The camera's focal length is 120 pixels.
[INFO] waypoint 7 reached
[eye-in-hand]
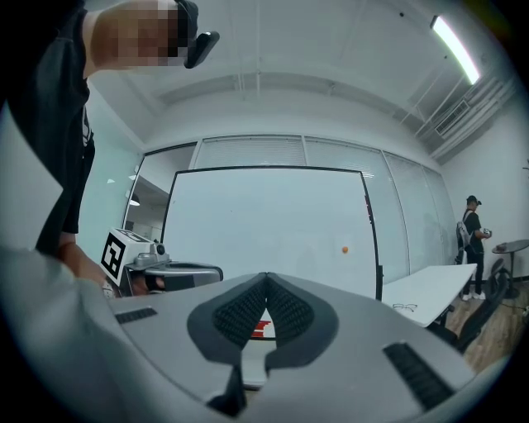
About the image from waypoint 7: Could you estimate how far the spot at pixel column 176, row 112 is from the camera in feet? 4.5 ft
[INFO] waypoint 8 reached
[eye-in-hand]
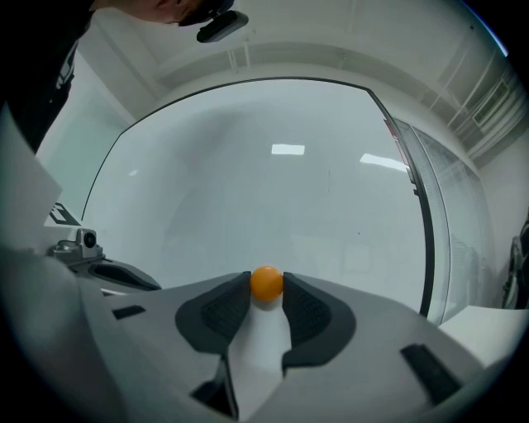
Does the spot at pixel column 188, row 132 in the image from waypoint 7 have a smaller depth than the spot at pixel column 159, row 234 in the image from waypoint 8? Nope
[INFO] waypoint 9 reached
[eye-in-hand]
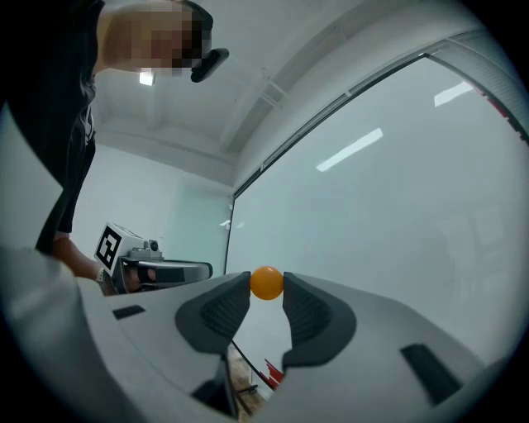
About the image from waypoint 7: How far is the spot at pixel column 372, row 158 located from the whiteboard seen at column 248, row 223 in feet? 5.5 ft
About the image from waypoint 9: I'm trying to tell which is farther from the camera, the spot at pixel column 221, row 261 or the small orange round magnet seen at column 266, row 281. The spot at pixel column 221, row 261
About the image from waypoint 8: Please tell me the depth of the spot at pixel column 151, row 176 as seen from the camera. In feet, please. 0.6 ft
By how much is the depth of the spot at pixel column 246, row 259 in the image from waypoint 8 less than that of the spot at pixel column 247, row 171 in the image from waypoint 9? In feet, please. 5.5 ft
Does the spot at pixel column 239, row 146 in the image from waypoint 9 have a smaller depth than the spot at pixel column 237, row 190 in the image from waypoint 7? Nope
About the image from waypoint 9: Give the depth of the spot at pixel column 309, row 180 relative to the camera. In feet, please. 1.1 ft
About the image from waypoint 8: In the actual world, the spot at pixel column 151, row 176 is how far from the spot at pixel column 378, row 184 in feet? 1.3 ft
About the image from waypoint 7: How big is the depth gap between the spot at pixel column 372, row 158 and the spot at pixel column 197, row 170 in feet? 1.6 ft
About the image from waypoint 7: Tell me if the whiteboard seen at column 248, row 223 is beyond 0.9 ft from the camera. Yep
